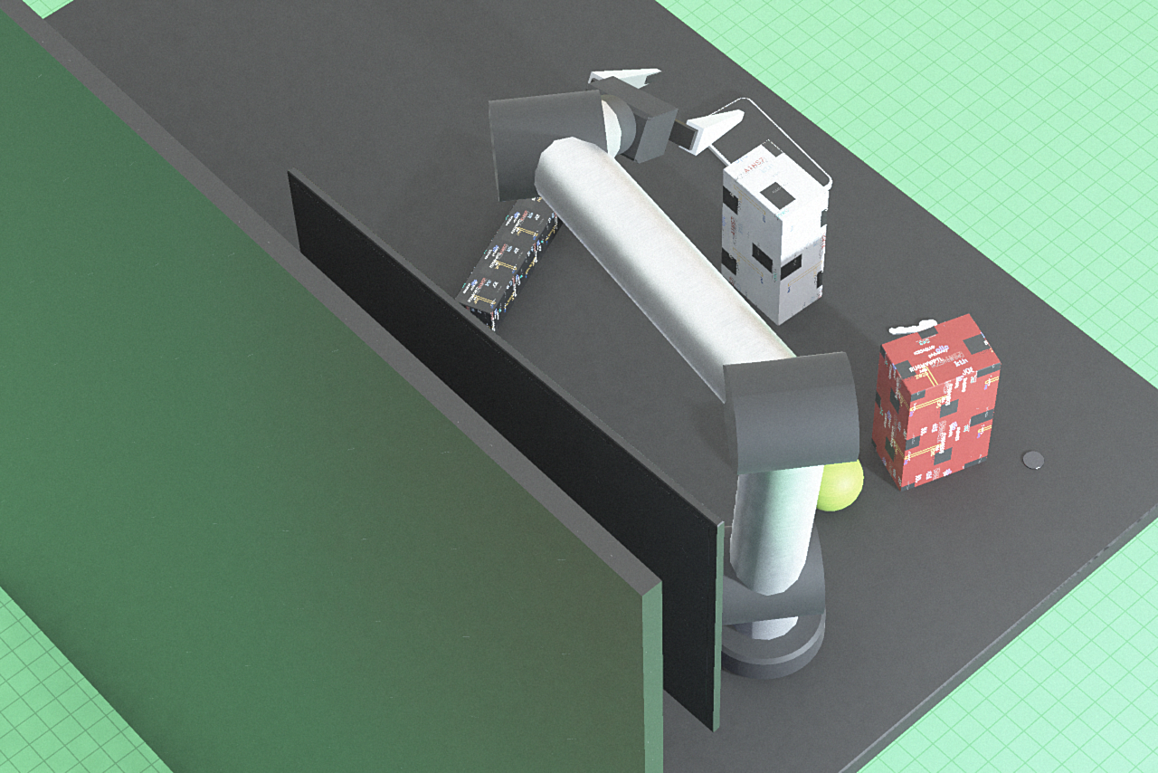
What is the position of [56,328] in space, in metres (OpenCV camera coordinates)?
(-0.536, -0.060, 2.960)

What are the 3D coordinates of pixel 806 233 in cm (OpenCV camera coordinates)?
(23.2, -15.6, 294.0)

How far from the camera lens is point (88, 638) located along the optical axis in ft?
12.089

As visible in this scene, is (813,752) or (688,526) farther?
(813,752)

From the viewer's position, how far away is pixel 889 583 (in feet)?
9.302

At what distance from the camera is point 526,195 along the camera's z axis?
260.5 cm

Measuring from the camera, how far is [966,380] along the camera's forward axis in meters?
2.787

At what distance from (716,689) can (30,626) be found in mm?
1624

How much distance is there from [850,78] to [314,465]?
2066 mm

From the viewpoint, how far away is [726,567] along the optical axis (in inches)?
105.58

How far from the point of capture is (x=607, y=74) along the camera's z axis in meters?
2.789

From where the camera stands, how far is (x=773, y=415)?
2.345 meters

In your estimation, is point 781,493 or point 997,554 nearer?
point 781,493

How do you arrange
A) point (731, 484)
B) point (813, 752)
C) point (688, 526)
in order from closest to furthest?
point (688, 526) < point (813, 752) < point (731, 484)

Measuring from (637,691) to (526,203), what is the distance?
945mm

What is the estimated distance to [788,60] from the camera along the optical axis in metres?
4.469

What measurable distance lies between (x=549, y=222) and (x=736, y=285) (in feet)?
0.692
